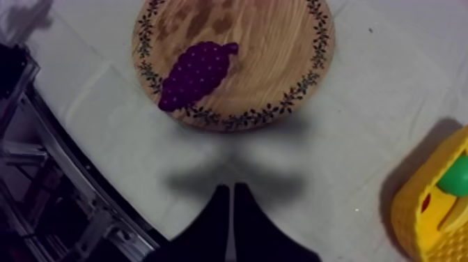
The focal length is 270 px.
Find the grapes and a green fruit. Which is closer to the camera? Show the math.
Grapes: pixel (194, 72), depth ≈ 33.3 cm
Green fruit: pixel (457, 174), depth ≈ 29.2 cm
Compare the depths: 29.2 < 33.3
Closer: green fruit
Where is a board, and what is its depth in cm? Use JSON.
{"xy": [278, 42], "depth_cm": 37.3}
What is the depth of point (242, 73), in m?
0.372
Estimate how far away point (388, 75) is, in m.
0.361
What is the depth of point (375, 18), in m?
0.373
